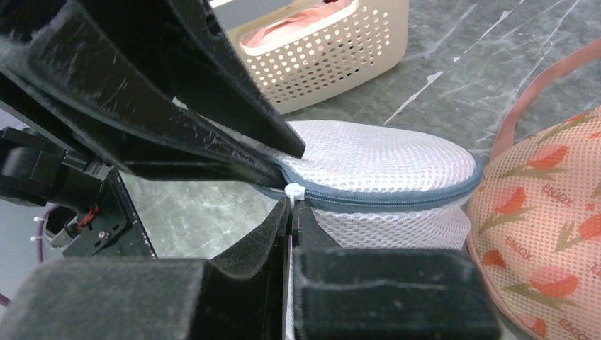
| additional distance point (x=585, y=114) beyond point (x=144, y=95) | 14.9 cm |
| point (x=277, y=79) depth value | 34.6 cm |
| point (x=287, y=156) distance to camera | 16.3 cm |
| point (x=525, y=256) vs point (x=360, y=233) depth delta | 9.7 cm |
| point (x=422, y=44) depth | 40.1 cm |
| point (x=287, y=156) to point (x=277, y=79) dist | 20.7 cm |
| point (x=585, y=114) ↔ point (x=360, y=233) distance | 23.7 cm |
